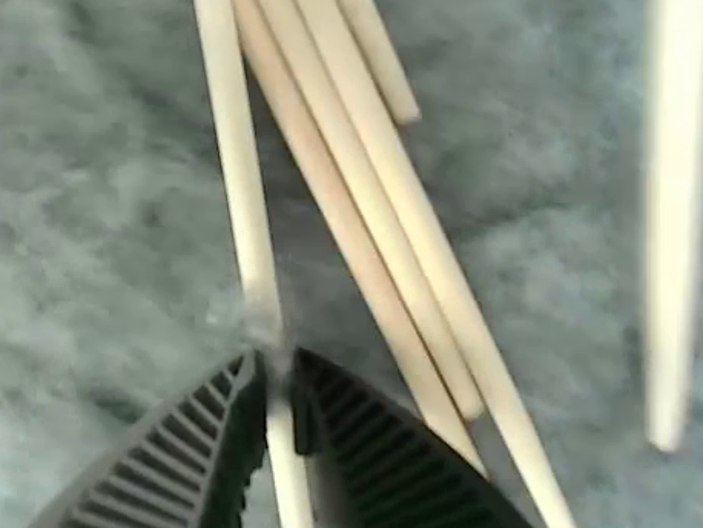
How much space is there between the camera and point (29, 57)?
0.118 m

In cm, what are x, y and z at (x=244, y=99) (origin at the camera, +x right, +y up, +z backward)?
(-1.8, 2.7, -11.5)

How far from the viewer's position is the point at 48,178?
12.0 cm

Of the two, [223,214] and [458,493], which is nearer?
[458,493]

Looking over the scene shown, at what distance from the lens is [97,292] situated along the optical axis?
0.123m

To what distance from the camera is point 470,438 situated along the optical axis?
0.407 feet

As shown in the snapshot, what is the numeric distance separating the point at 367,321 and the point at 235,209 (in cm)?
3.0

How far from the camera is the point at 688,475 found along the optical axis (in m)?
0.125

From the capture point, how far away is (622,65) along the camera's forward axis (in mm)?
118

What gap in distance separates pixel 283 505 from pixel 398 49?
83 millimetres

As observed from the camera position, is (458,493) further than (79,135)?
No

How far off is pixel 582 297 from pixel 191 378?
0.071 meters

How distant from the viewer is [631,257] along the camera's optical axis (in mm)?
122

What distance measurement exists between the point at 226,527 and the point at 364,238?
50 mm

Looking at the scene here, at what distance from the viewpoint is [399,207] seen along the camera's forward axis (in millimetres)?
117

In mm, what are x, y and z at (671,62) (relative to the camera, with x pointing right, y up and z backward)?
(53, 34, -118)

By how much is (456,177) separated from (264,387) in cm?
4.9

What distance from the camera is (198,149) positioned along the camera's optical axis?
119 mm

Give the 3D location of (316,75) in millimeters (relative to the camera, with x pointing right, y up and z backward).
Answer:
(-6, 31, -114)

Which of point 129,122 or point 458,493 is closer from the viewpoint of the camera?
point 458,493

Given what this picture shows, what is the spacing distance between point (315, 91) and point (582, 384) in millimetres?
70
